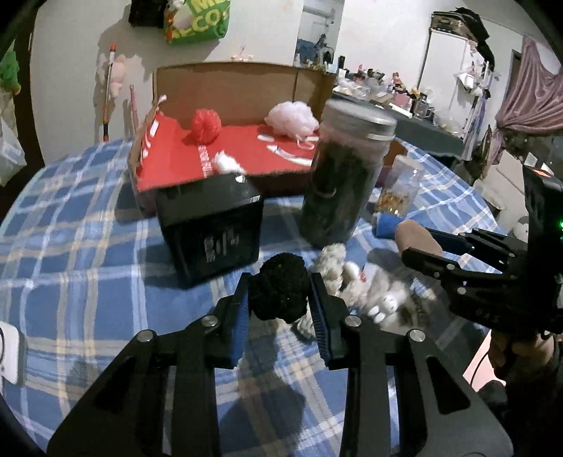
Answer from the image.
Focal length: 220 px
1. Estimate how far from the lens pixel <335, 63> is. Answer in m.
It's roughly 1.157 m from the lens.
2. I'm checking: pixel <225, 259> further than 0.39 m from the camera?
No
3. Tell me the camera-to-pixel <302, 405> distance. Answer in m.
Somewhere near 0.100 m.
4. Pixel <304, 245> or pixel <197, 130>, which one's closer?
Pretty sure it's pixel <304, 245>.
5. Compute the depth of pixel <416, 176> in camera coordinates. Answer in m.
Looks like 0.207 m.
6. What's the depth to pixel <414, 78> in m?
Maybe 1.392 m.
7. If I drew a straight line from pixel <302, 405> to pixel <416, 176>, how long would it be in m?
My estimate is 0.243 m.
